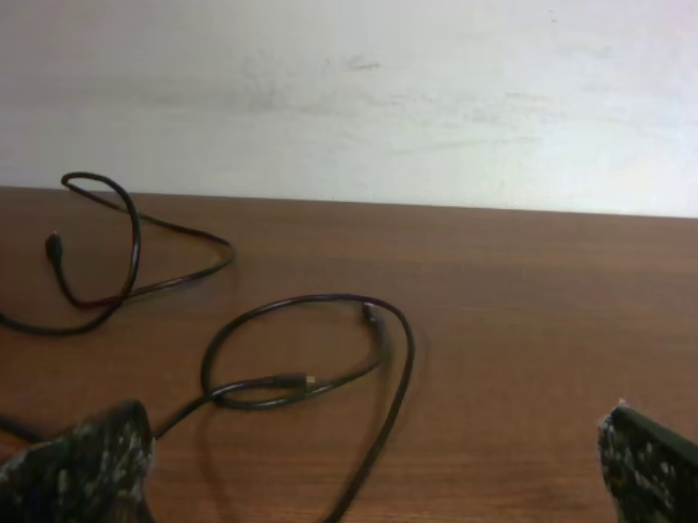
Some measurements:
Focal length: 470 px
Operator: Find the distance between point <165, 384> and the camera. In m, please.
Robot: 0.346 m, roughly.
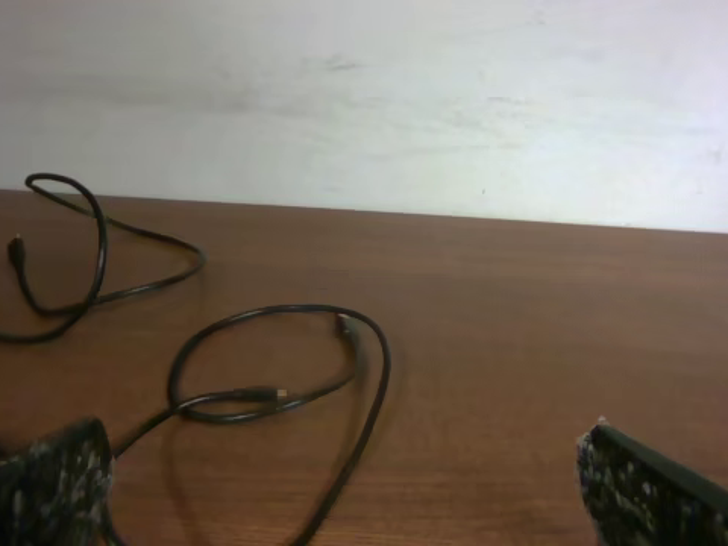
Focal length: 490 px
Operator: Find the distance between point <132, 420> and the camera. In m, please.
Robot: 0.314 m, roughly.
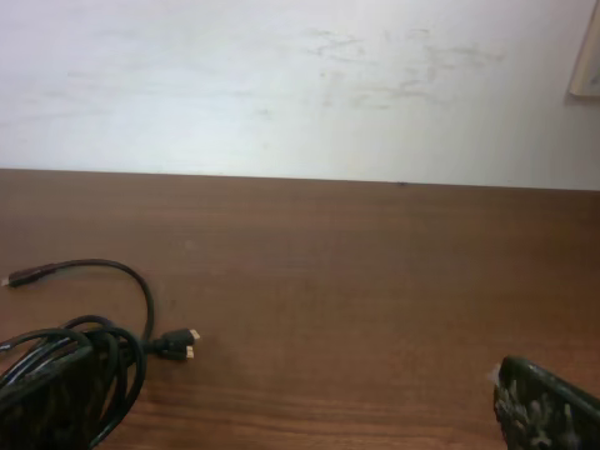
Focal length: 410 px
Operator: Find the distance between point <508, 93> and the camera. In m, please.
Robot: 0.555 m, roughly.
